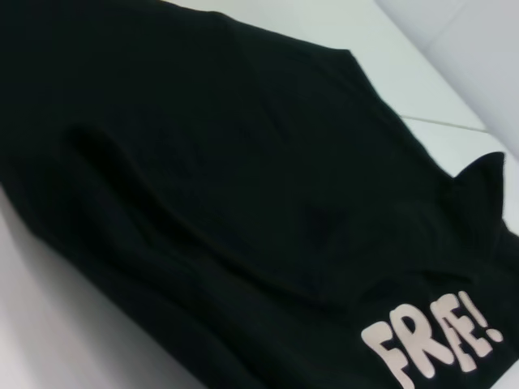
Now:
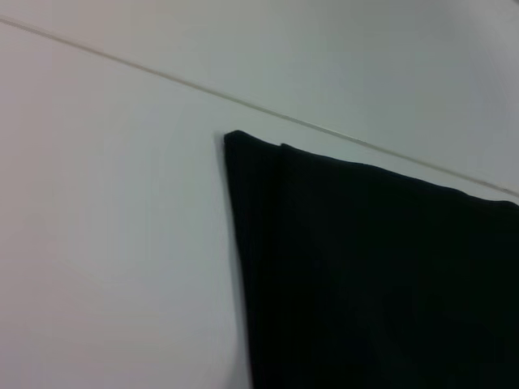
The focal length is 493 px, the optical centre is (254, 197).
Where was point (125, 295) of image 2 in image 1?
out of view
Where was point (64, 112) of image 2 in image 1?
out of view
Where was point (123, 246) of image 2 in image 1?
out of view
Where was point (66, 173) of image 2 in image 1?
out of view
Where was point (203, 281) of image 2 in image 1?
out of view
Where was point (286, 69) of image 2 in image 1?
out of view
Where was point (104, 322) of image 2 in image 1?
out of view
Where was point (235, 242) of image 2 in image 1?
out of view
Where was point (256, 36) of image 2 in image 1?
out of view
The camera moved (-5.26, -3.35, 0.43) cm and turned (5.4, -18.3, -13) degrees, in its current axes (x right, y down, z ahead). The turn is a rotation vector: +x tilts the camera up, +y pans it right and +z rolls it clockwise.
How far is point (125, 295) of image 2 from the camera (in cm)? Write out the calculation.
Same point in image 1: out of view, so can't triangulate
Estimated depth ≈ 21.5 cm
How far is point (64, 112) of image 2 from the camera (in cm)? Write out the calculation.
Same point in image 1: out of view, so can't triangulate
Estimated depth ≈ 25.7 cm
